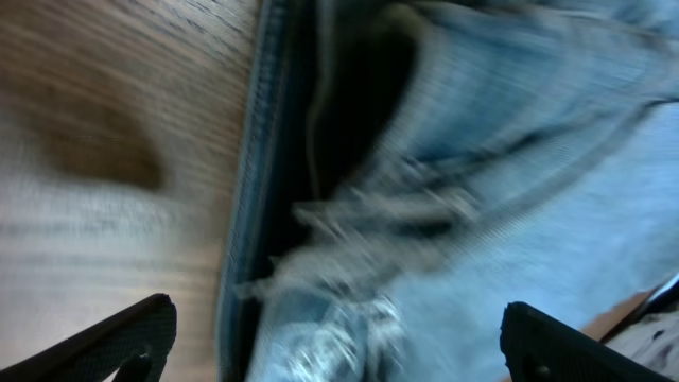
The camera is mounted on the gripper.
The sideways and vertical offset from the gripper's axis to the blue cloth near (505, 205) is 10 cm right and 2 cm down.
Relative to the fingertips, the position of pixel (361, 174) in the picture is higher.
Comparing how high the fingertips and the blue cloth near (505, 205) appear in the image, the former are lower.
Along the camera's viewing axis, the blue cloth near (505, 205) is 20 cm out.
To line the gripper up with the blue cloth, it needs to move 10 cm right.
